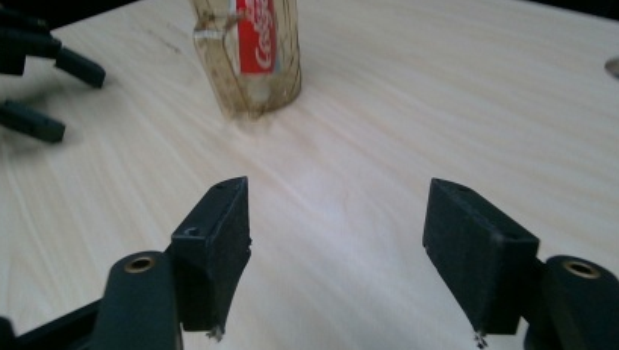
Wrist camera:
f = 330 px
The z-distance from the camera to the cup at (250, 68) is twenty-four centimetres.
The range offset of the spot at (304, 111) beyond the spot at (312, 176) is five centimetres.
As for the spot at (288, 159) and the spot at (575, 38), the farther away is the spot at (575, 38).
In camera coordinates, the spot at (462, 114) has a depth of twenty-six centimetres.
The distance from the camera to the spot at (510, 343) is fifteen centimetres.
The distance between the lens and the spot at (301, 267) is eighteen centimetres.
